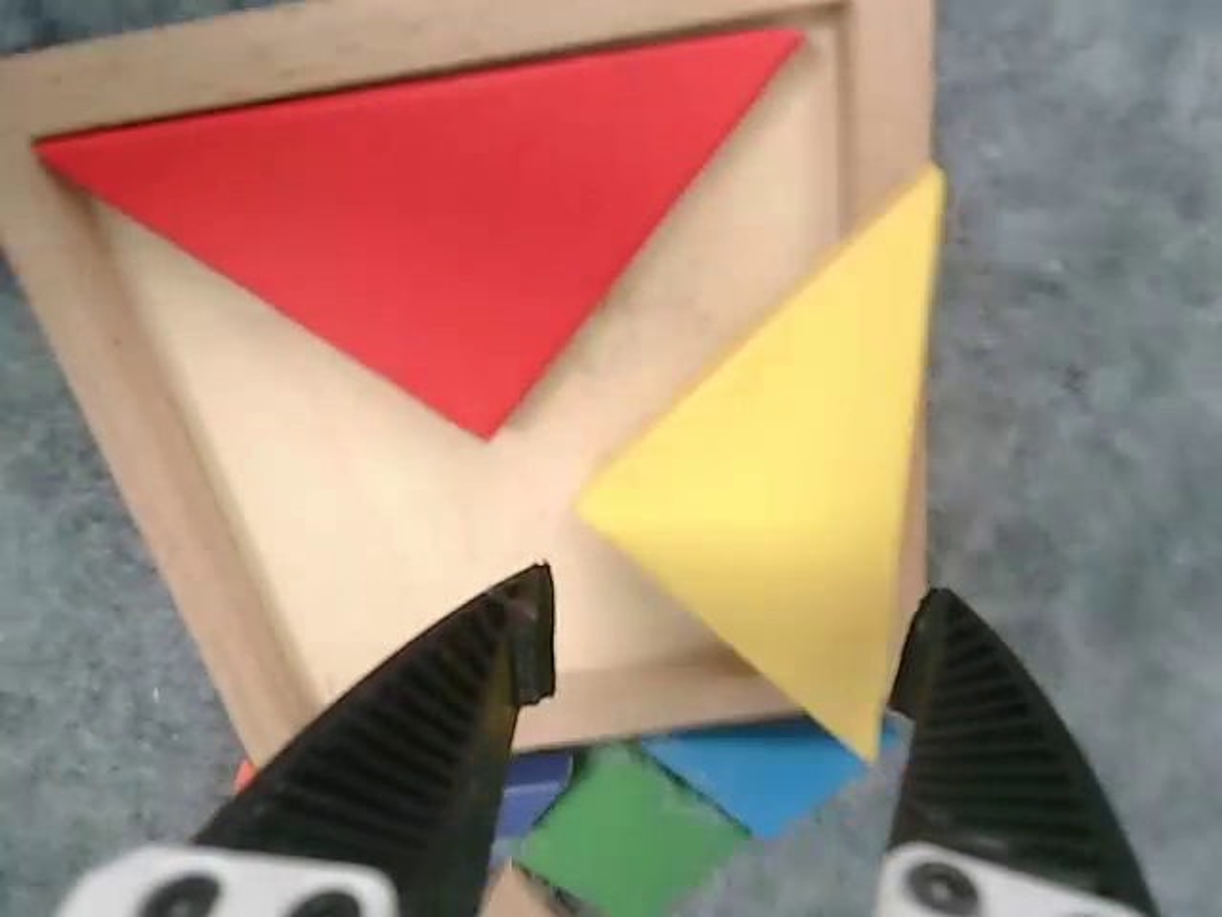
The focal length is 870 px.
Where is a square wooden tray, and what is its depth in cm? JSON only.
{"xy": [182, 556], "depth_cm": 13.7}
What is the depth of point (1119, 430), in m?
0.146
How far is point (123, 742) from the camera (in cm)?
16.6
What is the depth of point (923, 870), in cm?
7.2
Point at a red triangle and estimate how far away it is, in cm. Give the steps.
Location: (428, 211)
Endpoints: (416, 79), (472, 434)
Span in the image = √((472 - 416)² + (434 - 79)²) = 359 px
Physical span ≈ 4.8 cm
Distance = focal length · physical span / span in the image = 870 · 4.8 / 359 = 11.6 cm
